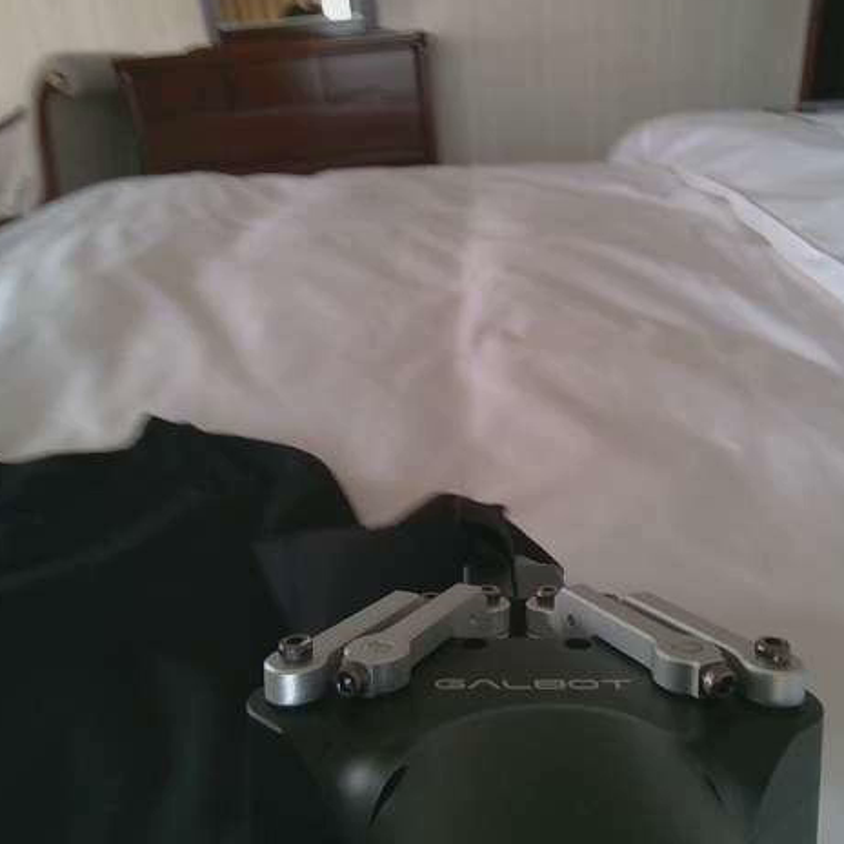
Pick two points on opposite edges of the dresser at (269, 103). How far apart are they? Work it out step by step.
True size: about 113.9 cm
Edge pixels: (130, 105), (428, 101)
Size in pixels = sqrt((428 - 130)^2 + (105 - 101)^2) = 298 px
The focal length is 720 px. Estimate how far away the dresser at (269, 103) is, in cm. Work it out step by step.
Depth = focal length * true size / size in pixels = 720 * 113.9 / 298 = 275.2 cm
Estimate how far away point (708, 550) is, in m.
0.316
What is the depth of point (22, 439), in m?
0.448
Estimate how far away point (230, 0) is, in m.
2.920
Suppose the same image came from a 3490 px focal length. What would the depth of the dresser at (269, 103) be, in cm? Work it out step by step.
Depth = focal length * true size / size in pixels = 3490 * 113.9 / 298 = 1333.9 cm
